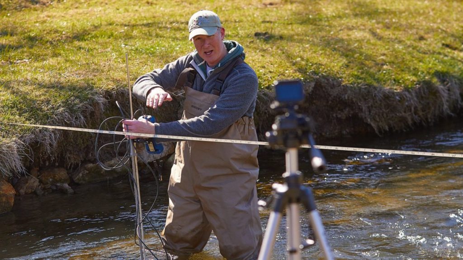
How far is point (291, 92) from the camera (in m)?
4.83
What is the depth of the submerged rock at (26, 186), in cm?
1378.1
